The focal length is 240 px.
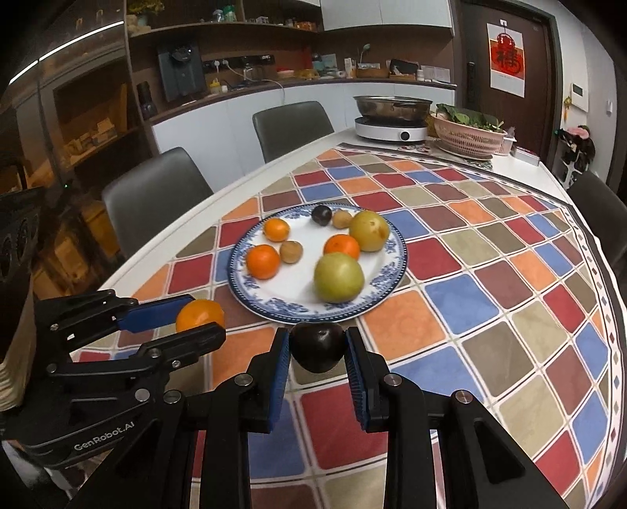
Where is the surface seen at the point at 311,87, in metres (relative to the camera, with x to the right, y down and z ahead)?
(-0.036, -1.193, 1.247)

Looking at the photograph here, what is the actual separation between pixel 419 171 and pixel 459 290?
0.353 m

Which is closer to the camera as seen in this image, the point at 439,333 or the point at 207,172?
the point at 439,333

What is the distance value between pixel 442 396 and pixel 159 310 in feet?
0.536

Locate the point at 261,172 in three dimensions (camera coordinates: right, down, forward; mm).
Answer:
(-138, -242, 556)

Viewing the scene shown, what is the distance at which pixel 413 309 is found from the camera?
224mm

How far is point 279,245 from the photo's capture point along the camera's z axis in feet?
1.038

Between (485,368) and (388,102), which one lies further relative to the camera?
(388,102)

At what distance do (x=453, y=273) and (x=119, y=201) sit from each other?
90.8cm

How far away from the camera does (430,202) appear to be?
14.60 inches

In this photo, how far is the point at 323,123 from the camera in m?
0.899

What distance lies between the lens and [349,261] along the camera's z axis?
0.714ft

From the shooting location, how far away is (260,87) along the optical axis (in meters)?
0.965

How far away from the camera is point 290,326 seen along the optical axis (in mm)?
223

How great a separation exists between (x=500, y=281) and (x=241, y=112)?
1201mm

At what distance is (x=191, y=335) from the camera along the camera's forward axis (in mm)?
117

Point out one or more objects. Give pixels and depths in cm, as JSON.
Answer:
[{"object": "dark plum", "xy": [316, 347], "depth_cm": 10.8}]

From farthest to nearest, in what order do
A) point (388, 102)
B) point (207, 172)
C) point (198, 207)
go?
point (207, 172)
point (388, 102)
point (198, 207)
